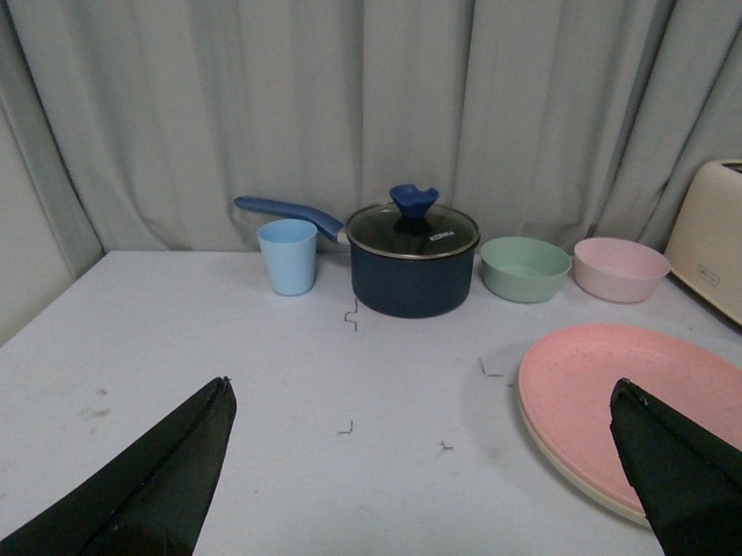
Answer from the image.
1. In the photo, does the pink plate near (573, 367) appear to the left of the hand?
no
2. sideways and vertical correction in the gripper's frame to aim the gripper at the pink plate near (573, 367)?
0.203 m right / 0.246 m down
